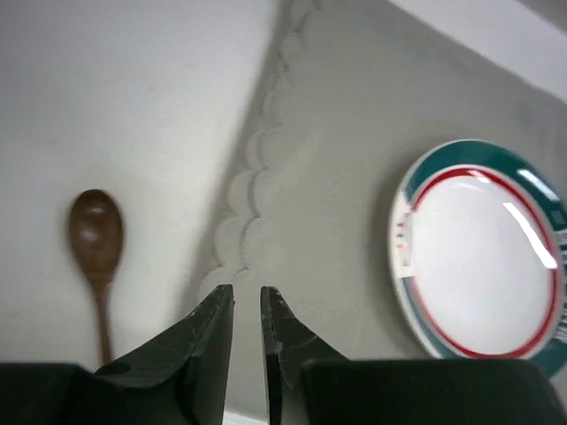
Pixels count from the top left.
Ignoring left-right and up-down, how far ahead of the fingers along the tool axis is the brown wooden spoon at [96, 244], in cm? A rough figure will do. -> approximately 7 centimetres
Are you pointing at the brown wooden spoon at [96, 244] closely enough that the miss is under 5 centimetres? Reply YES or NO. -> NO
